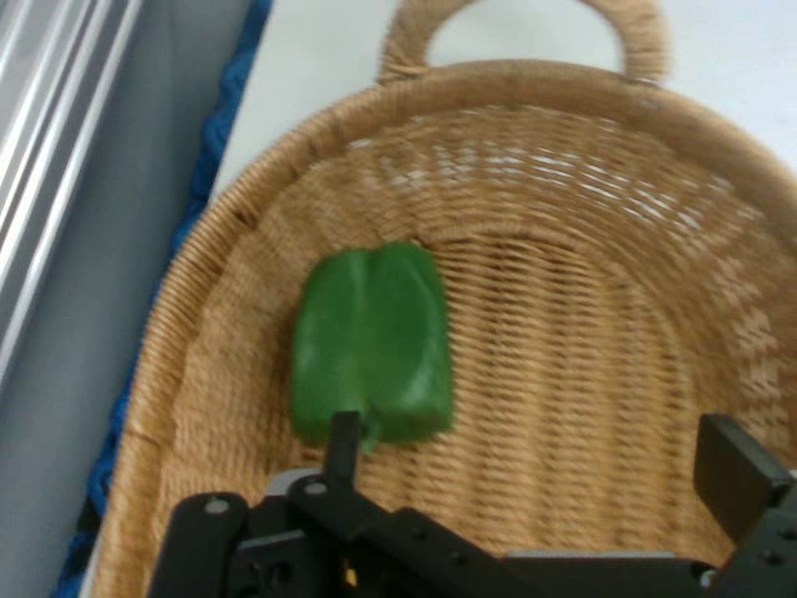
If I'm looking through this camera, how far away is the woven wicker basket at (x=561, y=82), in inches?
11.7 in.
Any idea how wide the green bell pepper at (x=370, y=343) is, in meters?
Best guess: 0.059 m.
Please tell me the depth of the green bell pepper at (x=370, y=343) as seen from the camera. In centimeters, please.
The green bell pepper at (x=370, y=343) sits about 28.2 cm away.
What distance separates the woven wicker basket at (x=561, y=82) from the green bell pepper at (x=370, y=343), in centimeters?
approx 12.7 cm
